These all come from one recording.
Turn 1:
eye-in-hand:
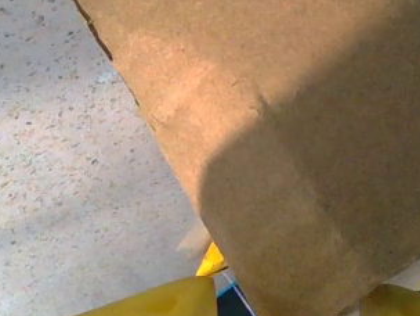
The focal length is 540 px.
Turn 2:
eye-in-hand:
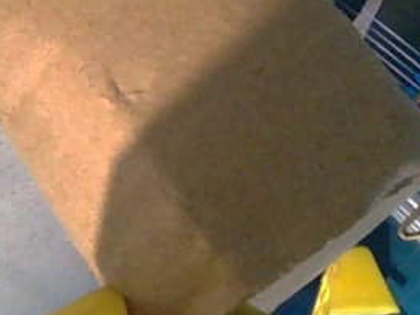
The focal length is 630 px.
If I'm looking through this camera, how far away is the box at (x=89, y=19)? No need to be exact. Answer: 9 cm
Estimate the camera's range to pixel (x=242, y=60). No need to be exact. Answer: 9 cm
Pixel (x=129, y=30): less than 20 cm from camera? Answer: Yes
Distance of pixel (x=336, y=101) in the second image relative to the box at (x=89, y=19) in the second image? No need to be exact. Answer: 4 cm
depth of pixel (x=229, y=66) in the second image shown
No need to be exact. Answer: 9 cm
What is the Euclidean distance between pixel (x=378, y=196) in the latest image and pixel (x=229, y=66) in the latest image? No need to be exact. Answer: 3 cm
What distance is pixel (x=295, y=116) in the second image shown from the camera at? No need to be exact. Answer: 9 cm
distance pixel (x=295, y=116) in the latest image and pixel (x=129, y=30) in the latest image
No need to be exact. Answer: 3 cm
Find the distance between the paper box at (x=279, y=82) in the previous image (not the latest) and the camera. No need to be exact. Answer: 10 cm
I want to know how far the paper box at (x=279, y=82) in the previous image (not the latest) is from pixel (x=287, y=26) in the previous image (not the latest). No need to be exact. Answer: 1 cm
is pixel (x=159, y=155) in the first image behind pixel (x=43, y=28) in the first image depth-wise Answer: Yes
